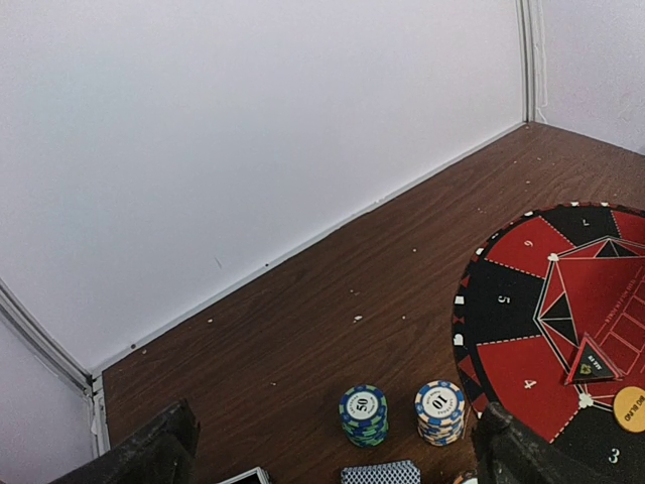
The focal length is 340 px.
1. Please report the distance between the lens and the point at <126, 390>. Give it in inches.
It's 15.1 inches away.
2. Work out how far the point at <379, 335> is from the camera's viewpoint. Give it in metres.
Roughly 0.376 metres from the viewpoint.
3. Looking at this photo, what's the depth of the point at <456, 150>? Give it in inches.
27.3 inches or so.
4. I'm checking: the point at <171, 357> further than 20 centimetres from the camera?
Yep.
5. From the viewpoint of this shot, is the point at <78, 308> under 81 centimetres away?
Yep.
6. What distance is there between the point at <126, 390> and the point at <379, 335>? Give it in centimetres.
I'd say 35.1 centimetres.
